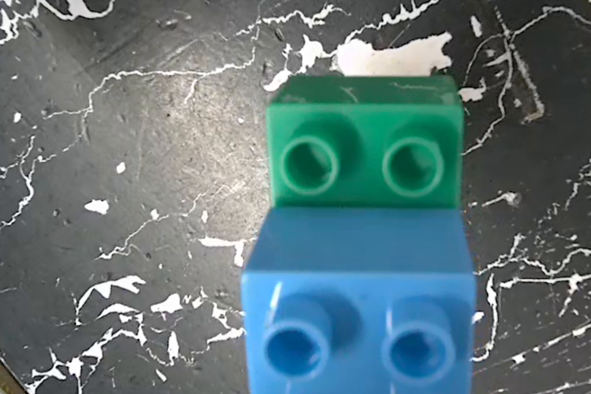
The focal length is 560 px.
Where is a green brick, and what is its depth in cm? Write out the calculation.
Pixel: (367, 137)
Edges: (268, 140), (461, 143)
Size in the image = √((461 - 268)² + (143 - 140)²) = 193 px
Actual size ≈ 3.0 cm
Distance from the camera = focal length × actual size / size in the image = 560 × 3.0 / 193 = 8.7 cm
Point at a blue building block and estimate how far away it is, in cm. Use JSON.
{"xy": [356, 280], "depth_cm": 7.5}
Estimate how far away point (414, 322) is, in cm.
7.3
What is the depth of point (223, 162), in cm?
21.7
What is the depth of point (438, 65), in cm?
20.0
